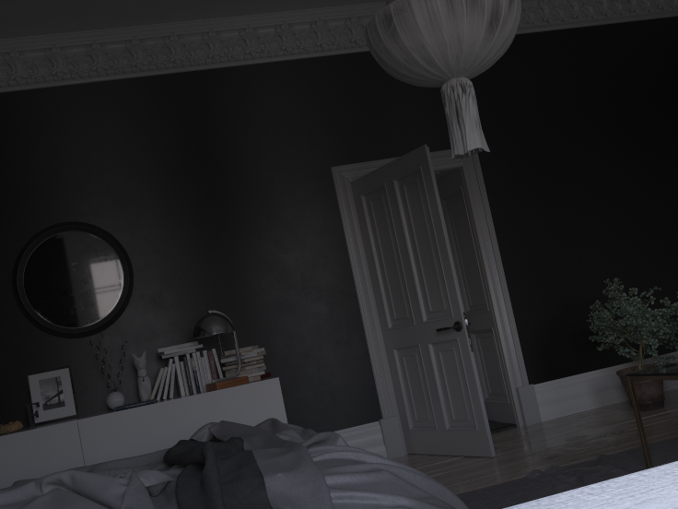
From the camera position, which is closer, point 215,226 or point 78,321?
point 78,321

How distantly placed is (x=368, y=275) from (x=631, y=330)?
228cm

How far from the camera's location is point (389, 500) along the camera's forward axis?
2.76m

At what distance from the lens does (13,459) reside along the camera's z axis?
215 inches

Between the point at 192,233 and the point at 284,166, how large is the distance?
38.7 inches

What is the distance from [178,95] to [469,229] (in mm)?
2880

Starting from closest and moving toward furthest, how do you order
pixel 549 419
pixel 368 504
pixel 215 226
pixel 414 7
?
pixel 368 504, pixel 414 7, pixel 215 226, pixel 549 419

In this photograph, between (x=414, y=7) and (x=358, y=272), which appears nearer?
(x=414, y=7)

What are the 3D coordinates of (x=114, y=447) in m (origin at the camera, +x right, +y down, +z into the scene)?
(-1.58, 1.36, 5.65)

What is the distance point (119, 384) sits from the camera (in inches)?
239

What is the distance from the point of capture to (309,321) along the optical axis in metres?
6.85

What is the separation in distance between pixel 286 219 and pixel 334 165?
2.15 feet

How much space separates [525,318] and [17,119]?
4.64m

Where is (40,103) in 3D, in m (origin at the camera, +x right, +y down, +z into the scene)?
(-2.40, -1.21, 6.51)

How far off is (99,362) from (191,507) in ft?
12.7

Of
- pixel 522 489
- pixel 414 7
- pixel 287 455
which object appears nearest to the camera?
pixel 287 455

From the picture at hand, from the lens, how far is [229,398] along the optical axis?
592cm

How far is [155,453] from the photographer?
13.2ft

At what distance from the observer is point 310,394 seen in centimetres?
676

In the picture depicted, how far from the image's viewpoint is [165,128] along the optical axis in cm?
676

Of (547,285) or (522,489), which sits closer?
(522,489)

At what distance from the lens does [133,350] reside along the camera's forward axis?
6418 mm

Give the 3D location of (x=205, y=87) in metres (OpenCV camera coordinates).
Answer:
(-1.13, -1.41, 6.90)
